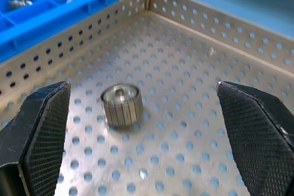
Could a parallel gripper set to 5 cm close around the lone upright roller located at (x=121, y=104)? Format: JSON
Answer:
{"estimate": true}
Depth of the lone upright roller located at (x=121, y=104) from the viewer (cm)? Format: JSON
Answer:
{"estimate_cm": 21.4}
